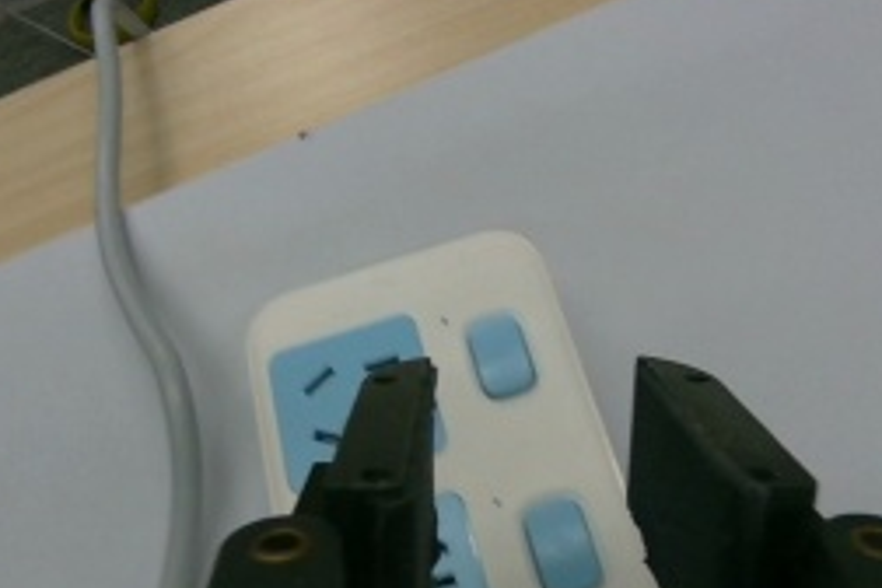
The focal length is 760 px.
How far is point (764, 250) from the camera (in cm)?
19.7
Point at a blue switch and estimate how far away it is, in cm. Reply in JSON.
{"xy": [561, 544], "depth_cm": 14.4}
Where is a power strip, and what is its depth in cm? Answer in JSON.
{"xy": [589, 460], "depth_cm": 15.2}
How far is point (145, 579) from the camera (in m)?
0.186
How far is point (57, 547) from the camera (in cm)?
19.3
